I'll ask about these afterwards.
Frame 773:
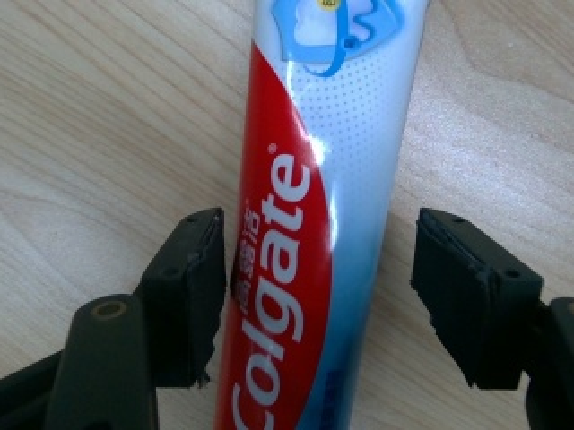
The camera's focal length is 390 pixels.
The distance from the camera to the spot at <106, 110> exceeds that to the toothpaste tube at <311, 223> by 4.9 centimeters.
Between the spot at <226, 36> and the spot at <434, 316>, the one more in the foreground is the spot at <434, 316>.
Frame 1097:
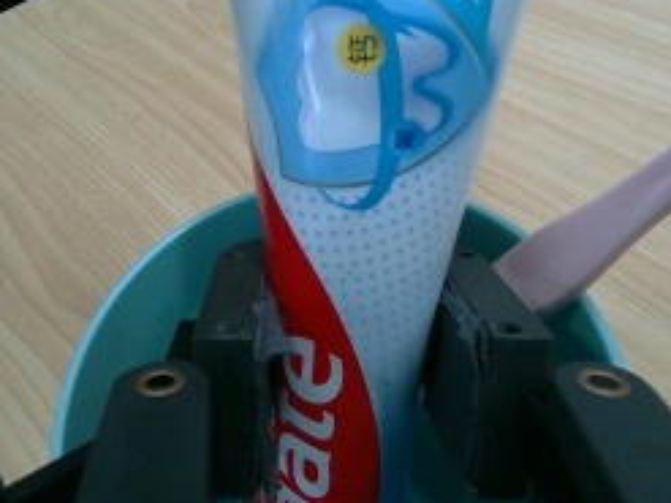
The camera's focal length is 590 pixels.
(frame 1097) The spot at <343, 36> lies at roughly 6.5 centimeters from the camera.
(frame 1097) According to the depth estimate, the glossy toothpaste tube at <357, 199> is 7.1 centimeters from the camera.
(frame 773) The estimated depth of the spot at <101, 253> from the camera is 13.1 centimeters.
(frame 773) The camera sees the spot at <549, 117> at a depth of 11.7 centimeters.
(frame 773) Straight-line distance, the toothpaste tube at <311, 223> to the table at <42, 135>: 10.3 centimeters.
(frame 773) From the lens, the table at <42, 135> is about 12.7 centimeters away.
